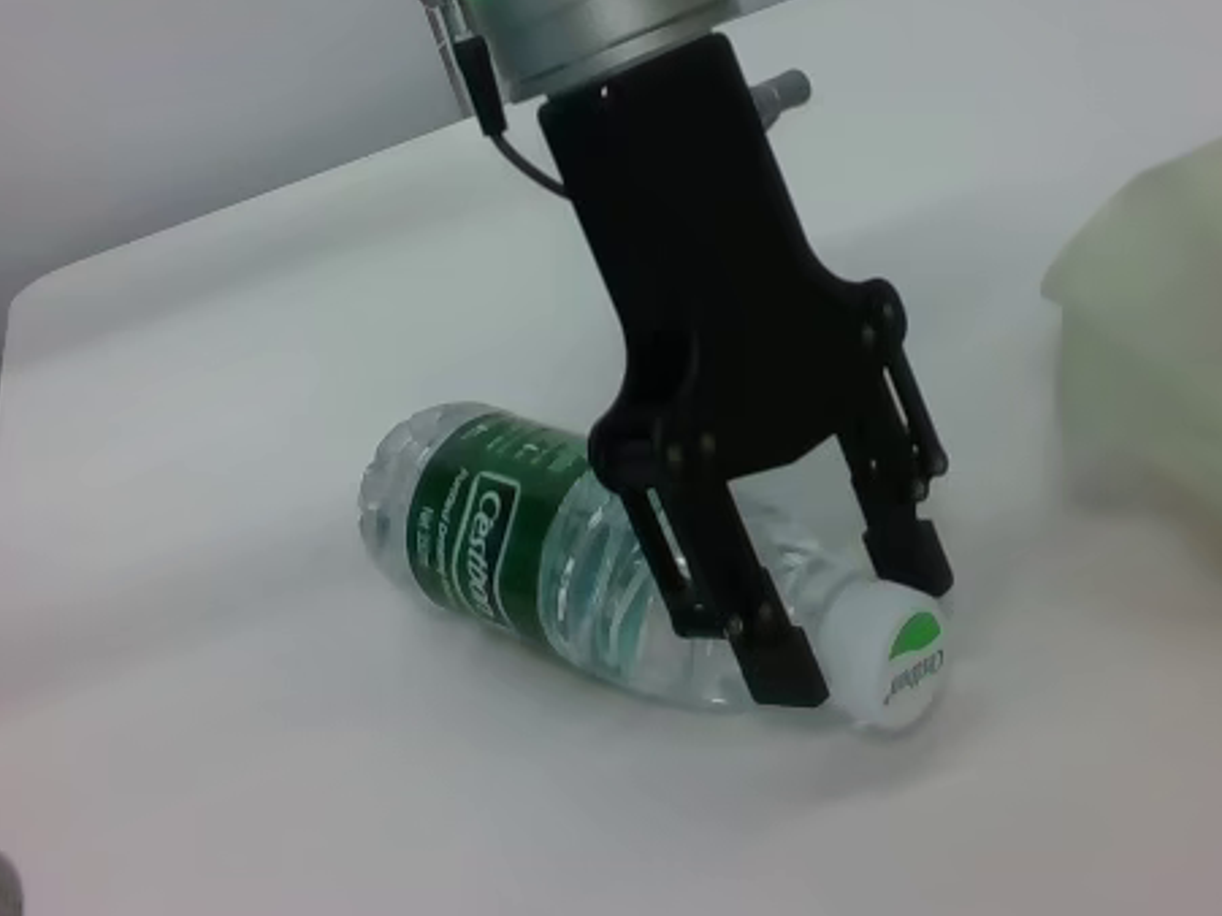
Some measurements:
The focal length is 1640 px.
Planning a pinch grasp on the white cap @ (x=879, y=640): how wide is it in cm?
3.0
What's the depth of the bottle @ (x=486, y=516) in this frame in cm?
43.8
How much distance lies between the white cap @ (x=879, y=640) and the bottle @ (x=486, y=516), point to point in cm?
11.7
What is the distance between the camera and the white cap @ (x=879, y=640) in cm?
37.4
